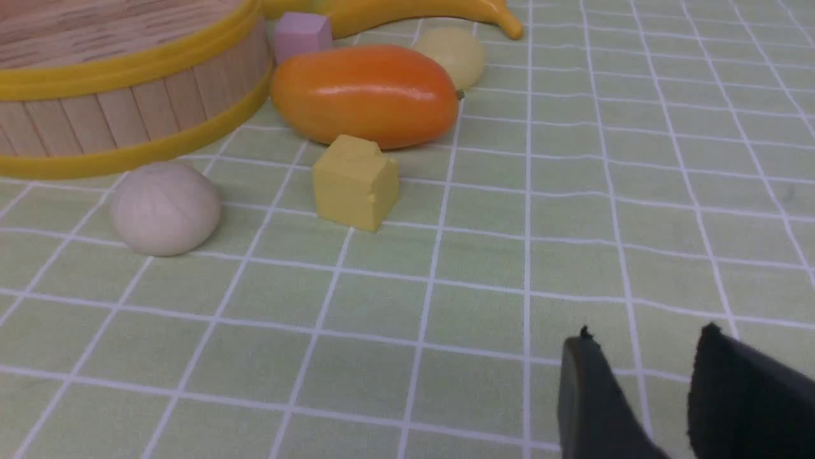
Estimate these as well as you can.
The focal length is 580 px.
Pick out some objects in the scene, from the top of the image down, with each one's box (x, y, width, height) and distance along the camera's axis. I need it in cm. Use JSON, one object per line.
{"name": "wooden basket", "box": [0, 0, 273, 179], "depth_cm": 31.1}
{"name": "purple block", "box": [273, 12, 60, 53], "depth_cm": 40.9}
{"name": "white round object", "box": [413, 27, 72, 63], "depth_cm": 40.0}
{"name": "orange toy vegetable", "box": [271, 45, 190, 105], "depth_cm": 33.4}
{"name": "yellow block", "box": [313, 135, 86, 97], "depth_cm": 29.5}
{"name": "white round object", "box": [110, 162, 112, 95], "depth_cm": 28.2}

